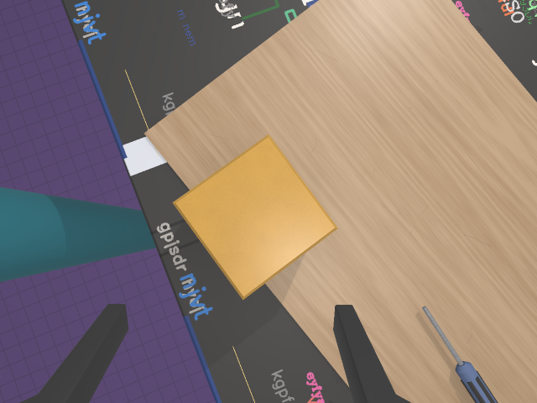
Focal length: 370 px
Robot hand: nearer to the screwdriver at pixel (466, 370) or to the block at pixel (255, 216)? Use a full sentence. Answer: Of the screwdriver at pixel (466, 370) and the block at pixel (255, 216), the one closer to the gripper's fingertips is the block.
The spot at pixel (433, 128) - up or down from the gripper's centerline in the wrist image? Use a full sentence. Answer: For pointing at the spot at pixel (433, 128), the required shift in the wrist image is up.
How far do the arm's fingertips sit from the spot at pixel (439, 374)? Use a full sentence. Answer: The distance separating the spot at pixel (439, 374) from the fingertips is 0.207 m.
How much farther forward along the approach axis is the spot at pixel (216, 157) than the fingertips? Use a full sentence. Answer: The axial distance from the jaws to the spot at pixel (216, 157) is 0.153 m.
Tell me which way, left or right, the TCP should go for the spot at pixel (216, 157). Use a full sentence. Answer: To center on the spot at pixel (216, 157), the arm must translate left.
